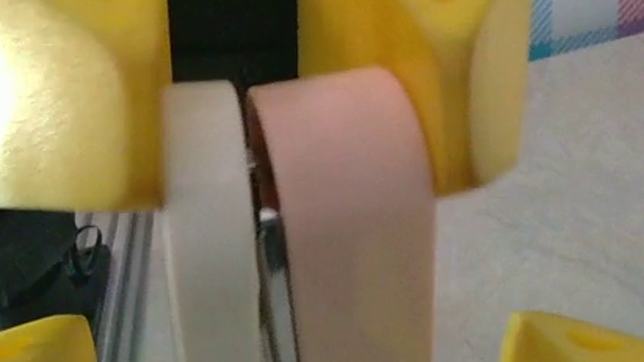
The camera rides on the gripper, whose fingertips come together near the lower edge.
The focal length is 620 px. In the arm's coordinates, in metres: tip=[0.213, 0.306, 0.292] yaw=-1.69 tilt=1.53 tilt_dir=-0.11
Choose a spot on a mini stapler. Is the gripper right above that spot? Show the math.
Mini stapler: pixel (332, 238)
Going straight down, the gripper lands at: (295, 347)
Gap right in the picture ~ 0.010 m
Gap up in the picture ~ -0.022 m, ignoring height (the point only appears above the landing spot because of the viewpoint)
Picture right, in the arm's axes = (cos(yaw), sin(yaw)) = (cos(-1.69), sin(-1.69)) = (-0.119, -0.993)
Picture up, in the arm's axes = (-sin(yaw), cos(yaw)) = (0.993, -0.119)
Move = gap right * picture right + gap up * picture up = 0.010 * (-0.119, -0.993) + (-0.022) * (0.993, -0.119) = (-0.023, -0.007) m
Goal = tip + move = (0.213, 0.306) + (-0.023, -0.007) = (0.190, 0.299) m
Distance to move = sqrt((-0.023)**2 + (-0.007)**2) = 0.024 m
Lined up (within 0.02 m)? 0.024 >= 0.02, so no
